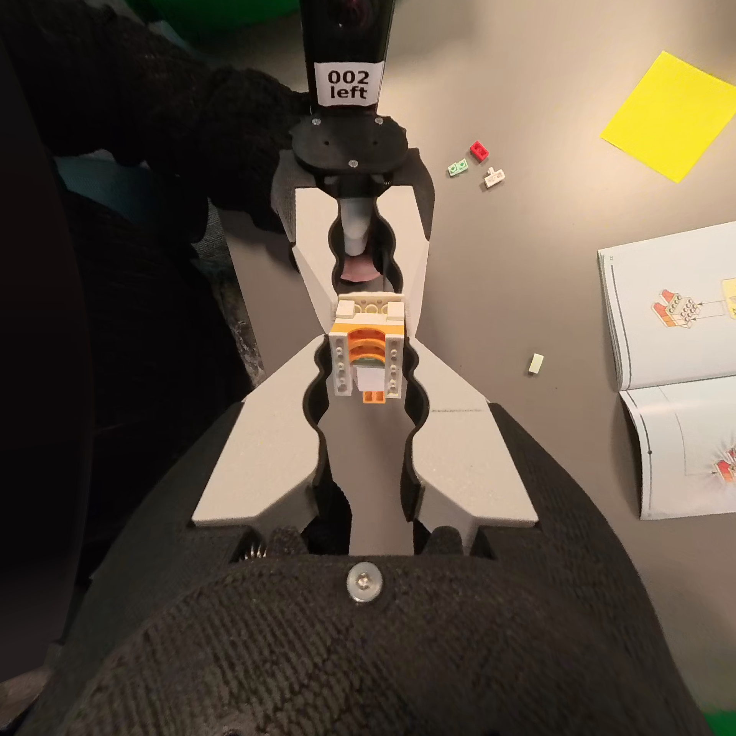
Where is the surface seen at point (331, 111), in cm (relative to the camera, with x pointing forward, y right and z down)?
(20.1, -2.4, -16.7)

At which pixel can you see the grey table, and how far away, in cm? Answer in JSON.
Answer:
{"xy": [518, 258], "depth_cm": 28.5}

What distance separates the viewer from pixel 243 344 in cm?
41.8

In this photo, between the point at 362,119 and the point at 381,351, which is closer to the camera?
the point at 381,351

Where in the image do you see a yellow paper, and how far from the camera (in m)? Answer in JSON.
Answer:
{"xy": [673, 115], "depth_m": 0.259}

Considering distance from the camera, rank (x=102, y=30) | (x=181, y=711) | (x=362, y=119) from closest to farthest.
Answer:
(x=181, y=711), (x=362, y=119), (x=102, y=30)

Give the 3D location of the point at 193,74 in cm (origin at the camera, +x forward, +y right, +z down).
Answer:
(23.1, -13.0, -21.9)

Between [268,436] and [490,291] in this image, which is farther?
[490,291]

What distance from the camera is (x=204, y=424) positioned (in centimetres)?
35.2

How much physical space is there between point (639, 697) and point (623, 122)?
38.6 centimetres

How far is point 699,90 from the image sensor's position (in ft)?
0.836

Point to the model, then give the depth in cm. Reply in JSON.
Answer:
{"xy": [368, 358], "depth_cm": 14.6}

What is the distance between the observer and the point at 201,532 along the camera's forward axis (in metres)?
0.061

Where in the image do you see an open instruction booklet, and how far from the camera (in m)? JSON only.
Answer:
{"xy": [677, 358], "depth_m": 0.262}

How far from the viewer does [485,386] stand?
0.296 metres

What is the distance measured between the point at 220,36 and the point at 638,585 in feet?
1.622

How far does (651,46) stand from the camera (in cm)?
25.8

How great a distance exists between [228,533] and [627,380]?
331 mm

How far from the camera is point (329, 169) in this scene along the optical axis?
18.4 centimetres

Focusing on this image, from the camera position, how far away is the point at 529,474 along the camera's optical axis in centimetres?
7.2

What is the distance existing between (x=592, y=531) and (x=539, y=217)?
0.298m
